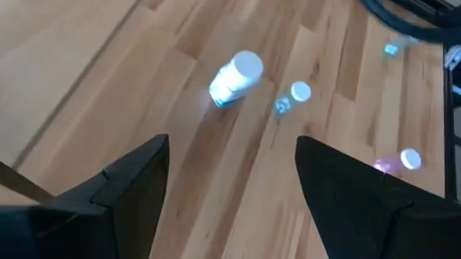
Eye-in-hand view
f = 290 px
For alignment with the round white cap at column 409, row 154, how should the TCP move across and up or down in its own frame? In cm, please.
right by 25.8 centimetres, down by 15.1 centimetres
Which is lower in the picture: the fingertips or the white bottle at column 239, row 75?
the fingertips
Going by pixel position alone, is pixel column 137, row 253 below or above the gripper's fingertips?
below
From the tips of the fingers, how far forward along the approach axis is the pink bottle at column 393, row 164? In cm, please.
26.1 centimetres
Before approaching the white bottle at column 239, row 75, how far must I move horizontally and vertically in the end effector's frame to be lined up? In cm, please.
right by 2.1 centimetres, down by 3.6 centimetres
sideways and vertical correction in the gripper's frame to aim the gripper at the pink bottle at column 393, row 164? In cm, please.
right by 24.7 centimetres, down by 17.3 centimetres
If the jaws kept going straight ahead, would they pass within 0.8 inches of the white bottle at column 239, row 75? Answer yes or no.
no
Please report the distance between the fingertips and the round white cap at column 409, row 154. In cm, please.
39.0 centimetres
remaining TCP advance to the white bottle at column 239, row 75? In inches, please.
9.3 inches
